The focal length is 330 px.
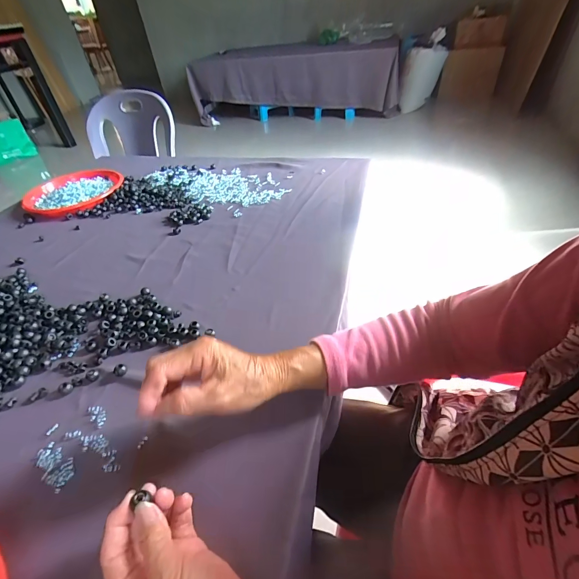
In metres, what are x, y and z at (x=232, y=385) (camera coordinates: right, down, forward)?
(-0.051, 0.085, 0.291)

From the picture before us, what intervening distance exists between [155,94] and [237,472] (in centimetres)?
113.6

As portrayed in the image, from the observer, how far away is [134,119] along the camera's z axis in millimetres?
1157

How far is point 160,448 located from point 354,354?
232 millimetres

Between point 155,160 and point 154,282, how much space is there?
719 mm

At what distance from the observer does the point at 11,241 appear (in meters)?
0.69

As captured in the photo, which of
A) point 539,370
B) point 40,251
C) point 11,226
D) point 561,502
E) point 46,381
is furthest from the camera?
point 11,226

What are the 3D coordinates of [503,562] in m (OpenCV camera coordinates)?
(0.150, 0.192, 0.231)

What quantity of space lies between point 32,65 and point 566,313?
2.89 m

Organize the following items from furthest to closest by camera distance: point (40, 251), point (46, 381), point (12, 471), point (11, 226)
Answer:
point (11, 226), point (40, 251), point (46, 381), point (12, 471)

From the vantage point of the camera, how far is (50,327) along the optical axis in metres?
0.48

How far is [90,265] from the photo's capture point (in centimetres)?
61.2

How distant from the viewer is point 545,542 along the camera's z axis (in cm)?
21.4

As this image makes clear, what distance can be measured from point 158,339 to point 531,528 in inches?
16.92

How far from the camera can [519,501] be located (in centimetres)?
24.1

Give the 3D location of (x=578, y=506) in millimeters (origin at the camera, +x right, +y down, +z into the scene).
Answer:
(177, 133, 204)

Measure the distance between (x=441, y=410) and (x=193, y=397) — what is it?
1.034 feet

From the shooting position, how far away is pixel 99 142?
113.3cm

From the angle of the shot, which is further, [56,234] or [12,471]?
[56,234]

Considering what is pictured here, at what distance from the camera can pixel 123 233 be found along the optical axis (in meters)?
0.70

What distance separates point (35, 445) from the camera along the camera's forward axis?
36.0 centimetres

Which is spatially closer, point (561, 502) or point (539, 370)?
point (561, 502)

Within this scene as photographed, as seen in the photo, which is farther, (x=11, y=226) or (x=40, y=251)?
(x=11, y=226)
